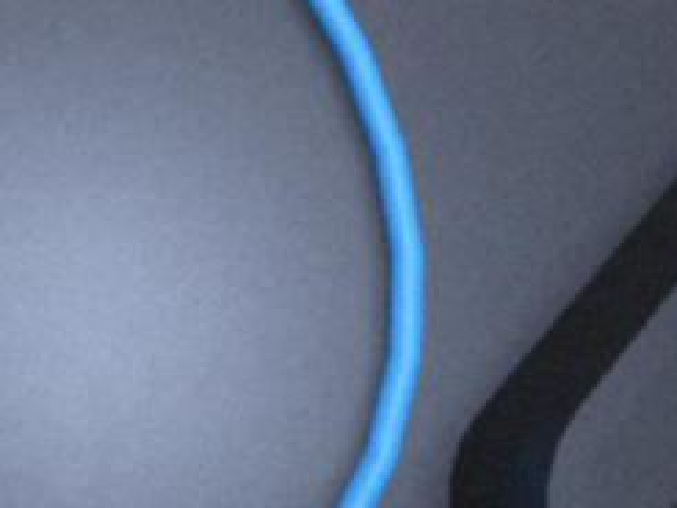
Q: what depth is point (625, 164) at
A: around 0.220 meters
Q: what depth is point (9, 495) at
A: around 0.155 meters
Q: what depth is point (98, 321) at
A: around 0.167 meters
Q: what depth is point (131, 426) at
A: around 0.166 meters
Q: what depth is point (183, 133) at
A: around 0.181 meters
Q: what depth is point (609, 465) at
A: around 0.200 meters
